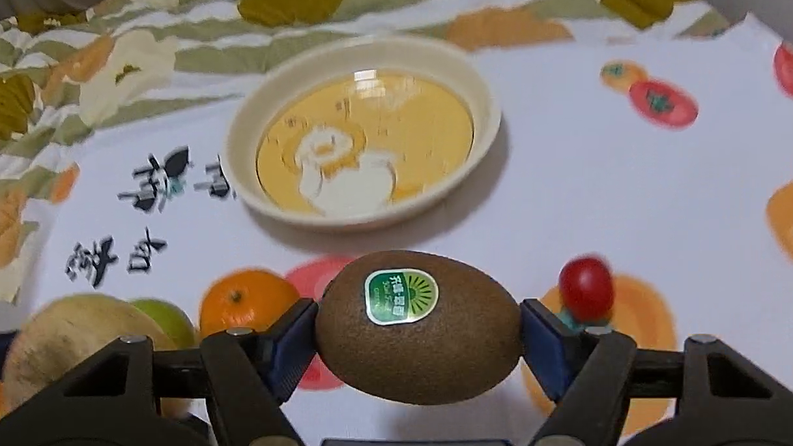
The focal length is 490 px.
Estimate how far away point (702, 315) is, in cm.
23.6
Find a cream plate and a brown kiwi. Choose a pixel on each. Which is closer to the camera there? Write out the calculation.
Cream plate: pixel (358, 133), depth ≈ 36.0 cm
Brown kiwi: pixel (462, 345), depth ≈ 11.8 cm
Comparison: 11.8 < 36.0
Closer: brown kiwi
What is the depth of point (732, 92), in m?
0.36
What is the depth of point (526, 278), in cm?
27.0
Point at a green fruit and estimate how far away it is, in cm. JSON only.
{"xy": [165, 313], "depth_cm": 23.4}
